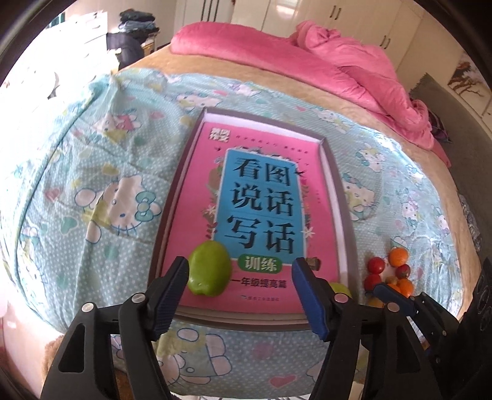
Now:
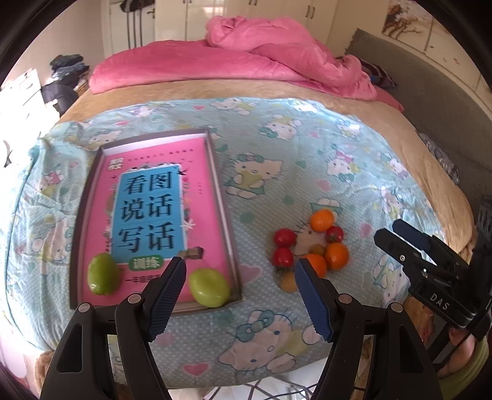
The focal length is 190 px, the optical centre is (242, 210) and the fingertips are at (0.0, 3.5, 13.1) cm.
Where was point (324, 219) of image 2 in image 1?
[402, 256]
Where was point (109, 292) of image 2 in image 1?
[215, 292]
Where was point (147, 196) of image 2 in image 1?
[264, 186]
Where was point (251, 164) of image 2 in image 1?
[353, 186]
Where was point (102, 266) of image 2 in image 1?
[220, 258]
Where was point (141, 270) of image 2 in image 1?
[254, 271]
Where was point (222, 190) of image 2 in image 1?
[341, 206]
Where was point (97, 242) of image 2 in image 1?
[193, 223]
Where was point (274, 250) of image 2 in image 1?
[366, 274]
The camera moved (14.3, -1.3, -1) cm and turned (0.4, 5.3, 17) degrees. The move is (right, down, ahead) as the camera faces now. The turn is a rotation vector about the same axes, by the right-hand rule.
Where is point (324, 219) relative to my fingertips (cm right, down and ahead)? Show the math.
In image 1: (402, 256)
Lens distortion: too large to triangulate
Estimated depth ≈ 27.0 cm
Right of the camera ≈ 12.5 cm
Down from the camera ≈ 1.4 cm
From the fingertips = (right, down, depth) - fingertips = (12.5, 1.4, 27.0) - (0.0, 3.5, 13.1) = (12.5, -2.1, 13.9) cm
Between the fingers? no
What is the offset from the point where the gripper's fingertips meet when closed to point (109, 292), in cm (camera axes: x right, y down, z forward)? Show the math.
In image 1: (215, 292)
Lens distortion: too large to triangulate
Estimated depth ≈ 16.9 cm
Right of the camera ≈ -15.8 cm
Down from the camera ≈ 9.6 cm
From the fingertips = (right, down, depth) - fingertips = (-15.8, 9.6, 16.9) - (0.0, 3.5, 13.1) = (-15.8, 6.1, 3.8) cm
Between the fingers? no
